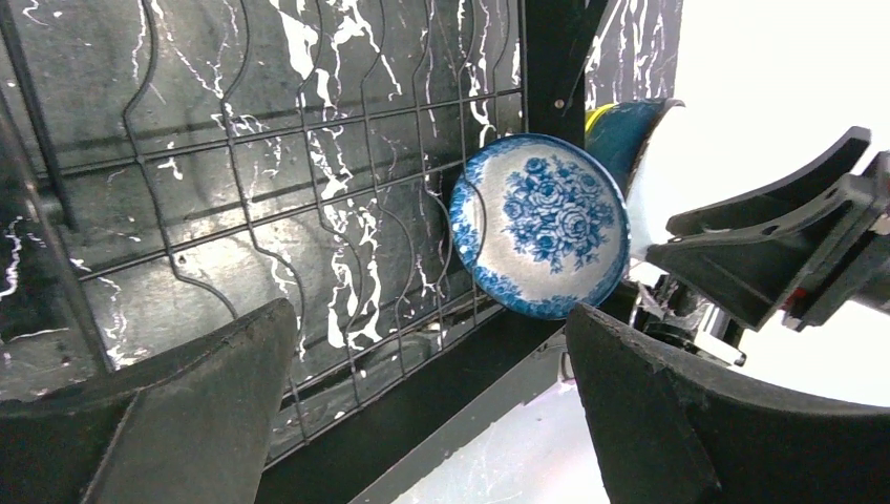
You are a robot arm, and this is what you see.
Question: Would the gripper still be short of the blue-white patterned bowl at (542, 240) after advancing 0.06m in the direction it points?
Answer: yes

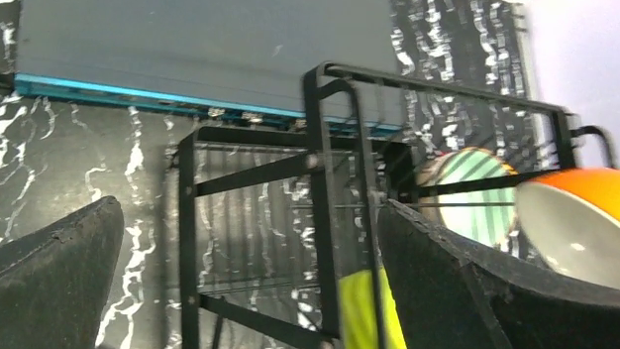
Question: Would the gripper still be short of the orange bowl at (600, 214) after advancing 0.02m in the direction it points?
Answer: yes

